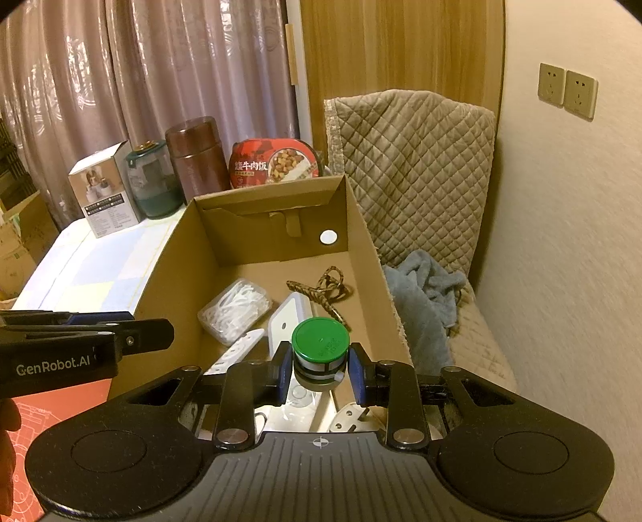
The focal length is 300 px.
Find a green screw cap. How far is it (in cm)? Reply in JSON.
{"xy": [319, 339], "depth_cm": 13.8}
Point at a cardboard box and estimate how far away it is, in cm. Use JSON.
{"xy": [99, 180], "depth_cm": 50.6}
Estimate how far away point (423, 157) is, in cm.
62.1
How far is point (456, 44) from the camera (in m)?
0.49
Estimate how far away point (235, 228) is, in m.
0.41
